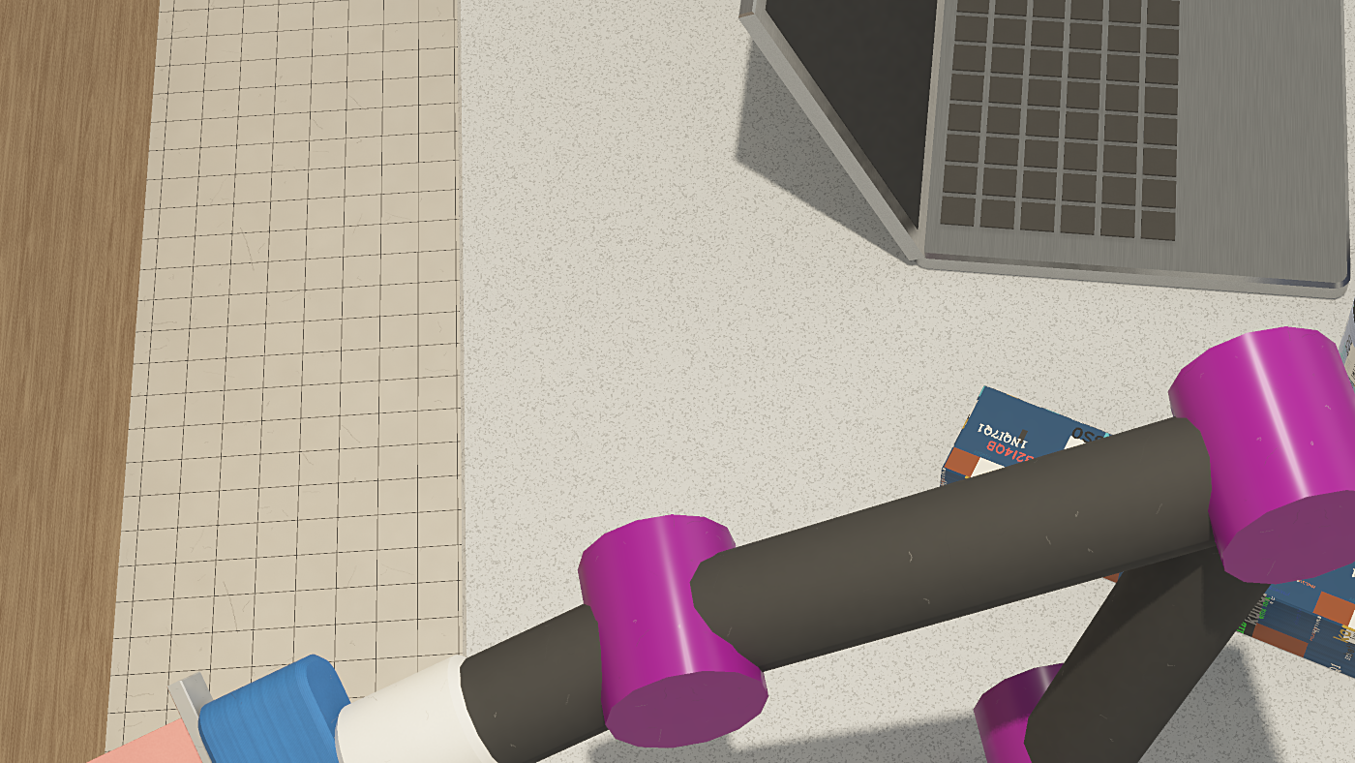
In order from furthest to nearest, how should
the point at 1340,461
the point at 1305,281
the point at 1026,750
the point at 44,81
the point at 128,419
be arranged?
1. the point at 128,419
2. the point at 44,81
3. the point at 1305,281
4. the point at 1026,750
5. the point at 1340,461

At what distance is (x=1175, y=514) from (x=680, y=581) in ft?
0.539

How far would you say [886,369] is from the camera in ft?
3.995

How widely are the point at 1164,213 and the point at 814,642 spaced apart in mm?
472

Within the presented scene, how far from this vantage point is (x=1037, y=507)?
0.810m

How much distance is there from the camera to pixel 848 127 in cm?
117.7

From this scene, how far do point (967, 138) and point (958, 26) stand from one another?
7.1cm

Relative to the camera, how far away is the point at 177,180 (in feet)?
7.058

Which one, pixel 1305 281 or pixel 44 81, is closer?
pixel 1305 281

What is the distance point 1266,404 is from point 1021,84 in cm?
53.0

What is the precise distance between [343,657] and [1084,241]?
2.765ft

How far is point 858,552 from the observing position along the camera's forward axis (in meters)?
0.832

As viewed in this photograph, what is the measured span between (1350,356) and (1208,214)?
0.166 m

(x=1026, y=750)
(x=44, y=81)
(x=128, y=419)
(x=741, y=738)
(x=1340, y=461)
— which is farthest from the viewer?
(x=128, y=419)

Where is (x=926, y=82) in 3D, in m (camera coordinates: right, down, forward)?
(0.122, -0.146, 1.278)

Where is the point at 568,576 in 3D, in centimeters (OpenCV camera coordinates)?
(-4.9, 8.7, 116.4)

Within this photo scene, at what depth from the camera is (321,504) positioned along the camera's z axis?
197.8cm

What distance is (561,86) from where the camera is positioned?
4.320ft

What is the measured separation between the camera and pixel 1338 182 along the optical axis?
125.1 cm

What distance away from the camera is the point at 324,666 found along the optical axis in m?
0.907

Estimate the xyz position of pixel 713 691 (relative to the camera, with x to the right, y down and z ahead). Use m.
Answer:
(0.012, 0.101, 0.852)

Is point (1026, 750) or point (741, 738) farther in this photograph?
point (741, 738)
